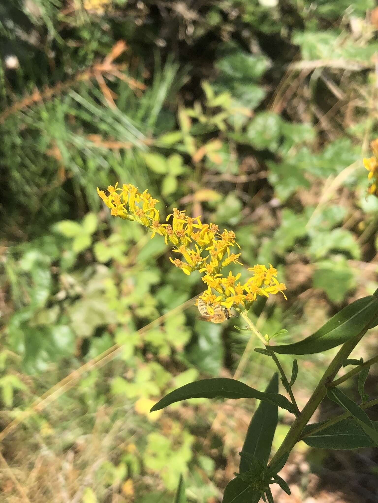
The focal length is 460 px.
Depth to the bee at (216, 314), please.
It's 18.3 cm away.
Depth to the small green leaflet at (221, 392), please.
It's 16.1 cm away.
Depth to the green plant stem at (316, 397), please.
It's 15.9 cm away.
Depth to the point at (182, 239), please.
It's 17.7 cm away.
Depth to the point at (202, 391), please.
It's 15.9 cm away.
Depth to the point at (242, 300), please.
It's 16.6 cm away.
